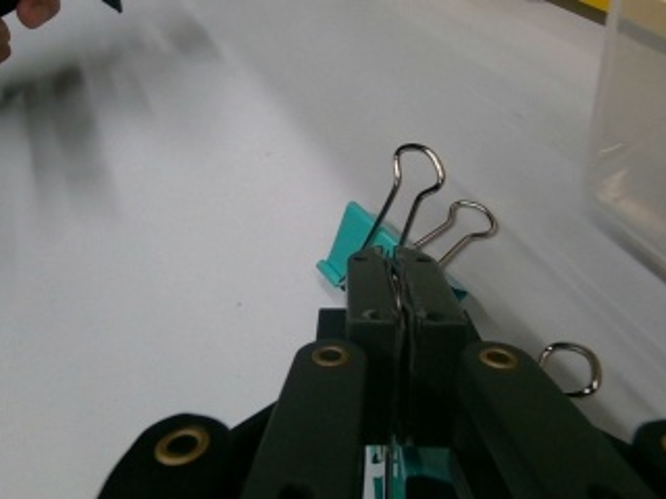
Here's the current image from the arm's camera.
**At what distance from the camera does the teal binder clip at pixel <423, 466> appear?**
About 3.0 in.

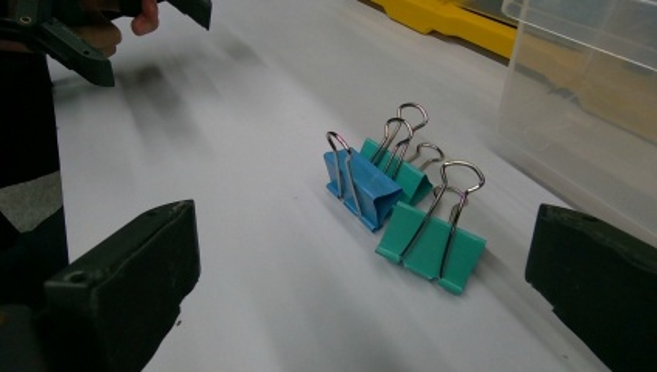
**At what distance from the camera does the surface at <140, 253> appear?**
About 2.5 in.

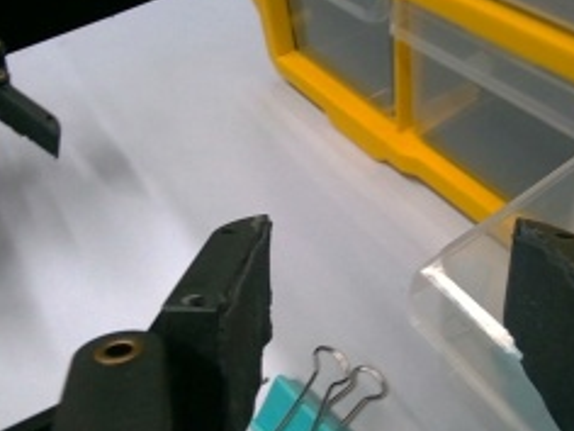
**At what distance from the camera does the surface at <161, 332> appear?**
About 2.8 in.

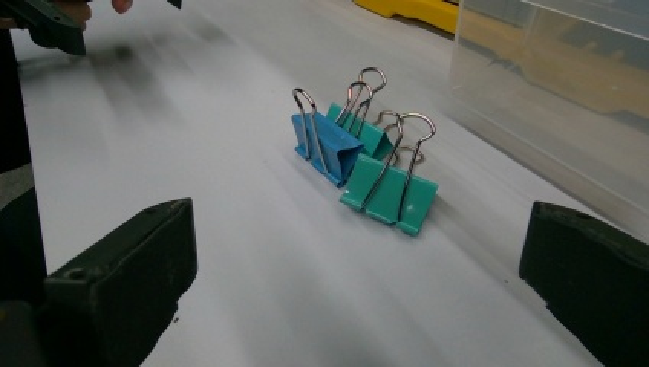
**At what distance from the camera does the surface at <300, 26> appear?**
About 12.6 in.

